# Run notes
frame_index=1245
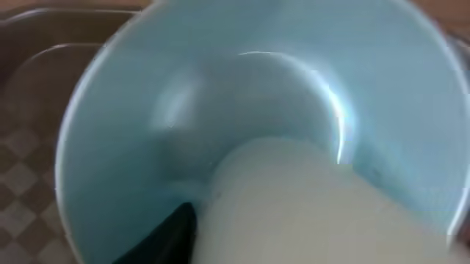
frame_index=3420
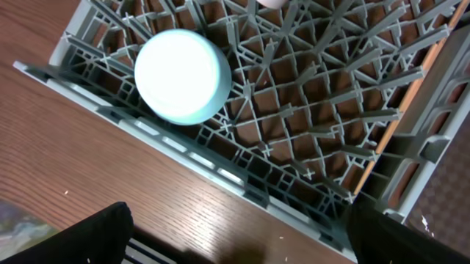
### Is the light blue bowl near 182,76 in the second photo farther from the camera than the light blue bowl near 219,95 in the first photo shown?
Yes

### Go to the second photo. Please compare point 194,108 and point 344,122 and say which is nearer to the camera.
Point 194,108

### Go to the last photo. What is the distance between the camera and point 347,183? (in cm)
Approximately 34.7 centimeters

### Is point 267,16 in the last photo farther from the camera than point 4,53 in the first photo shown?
Yes

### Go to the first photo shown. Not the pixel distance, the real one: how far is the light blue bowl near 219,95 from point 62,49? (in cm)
Approximately 8.5 centimeters

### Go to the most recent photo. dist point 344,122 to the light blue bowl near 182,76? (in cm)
Approximately 23.2 centimeters

